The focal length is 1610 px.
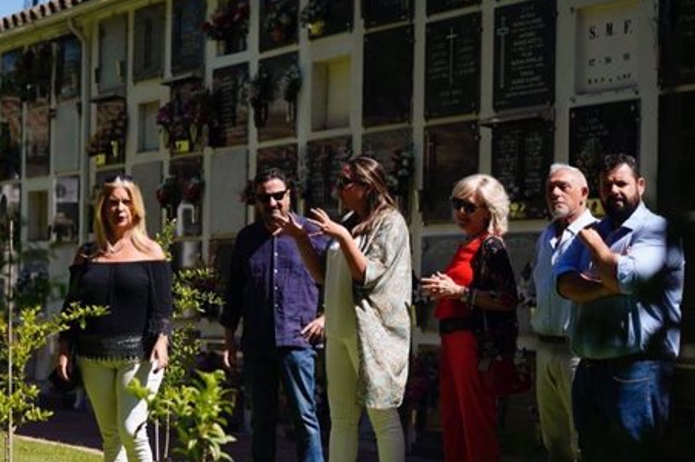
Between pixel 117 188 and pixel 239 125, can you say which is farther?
pixel 239 125

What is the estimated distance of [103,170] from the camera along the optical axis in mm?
20025

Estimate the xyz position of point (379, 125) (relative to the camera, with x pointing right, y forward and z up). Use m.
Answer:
(0.29, 14.79, 0.96)

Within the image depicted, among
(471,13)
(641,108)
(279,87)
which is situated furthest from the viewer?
(279,87)

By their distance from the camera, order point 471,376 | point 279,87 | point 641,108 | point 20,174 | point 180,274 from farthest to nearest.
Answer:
point 20,174
point 279,87
point 641,108
point 180,274
point 471,376

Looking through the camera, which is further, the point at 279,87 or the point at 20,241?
the point at 279,87

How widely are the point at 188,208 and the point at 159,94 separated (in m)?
1.76

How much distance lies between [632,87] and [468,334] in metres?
4.76

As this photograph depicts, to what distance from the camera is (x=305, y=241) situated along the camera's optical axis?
7881mm

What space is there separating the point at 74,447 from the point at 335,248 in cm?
581

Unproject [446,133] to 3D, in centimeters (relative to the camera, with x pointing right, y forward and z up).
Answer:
(85, 1391, 84)

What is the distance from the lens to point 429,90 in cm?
1417

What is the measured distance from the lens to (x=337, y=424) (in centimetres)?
766

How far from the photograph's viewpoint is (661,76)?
134cm

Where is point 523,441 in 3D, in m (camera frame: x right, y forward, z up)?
(0.16, 1.48, -0.19)

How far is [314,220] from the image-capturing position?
7220 millimetres

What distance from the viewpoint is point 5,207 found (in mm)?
4633

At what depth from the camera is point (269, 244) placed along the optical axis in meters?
8.73

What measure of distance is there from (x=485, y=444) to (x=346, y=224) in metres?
1.55

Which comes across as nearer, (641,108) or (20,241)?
(20,241)

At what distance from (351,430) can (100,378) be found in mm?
1219

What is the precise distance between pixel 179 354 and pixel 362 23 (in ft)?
22.5

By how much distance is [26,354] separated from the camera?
7403 millimetres
